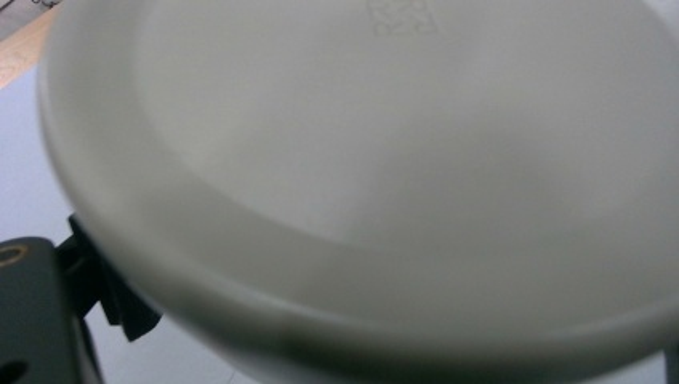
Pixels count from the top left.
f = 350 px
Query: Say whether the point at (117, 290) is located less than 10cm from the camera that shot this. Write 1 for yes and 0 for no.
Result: 1
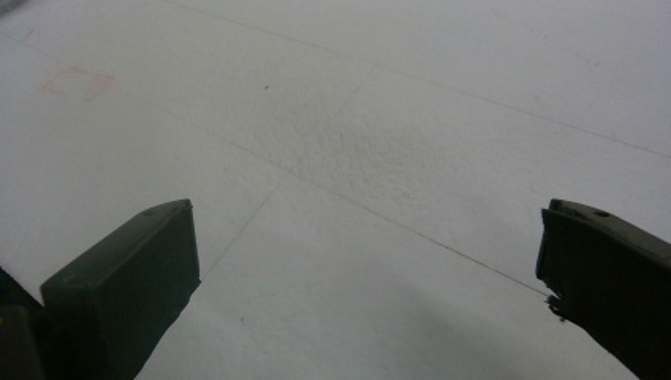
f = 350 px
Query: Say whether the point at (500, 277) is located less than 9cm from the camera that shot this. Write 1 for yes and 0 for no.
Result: 0
